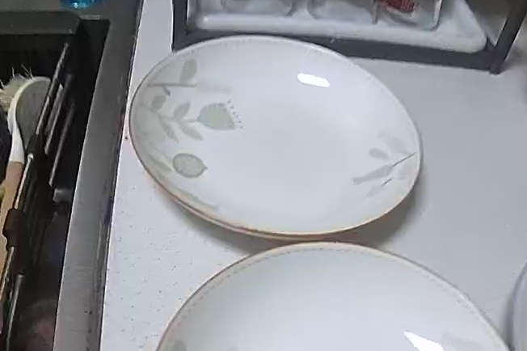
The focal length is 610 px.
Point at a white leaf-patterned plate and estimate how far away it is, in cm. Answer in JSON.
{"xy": [269, 136], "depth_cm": 40.7}
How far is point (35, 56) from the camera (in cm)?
46.8
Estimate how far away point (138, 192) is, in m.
0.368
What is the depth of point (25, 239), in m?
0.372
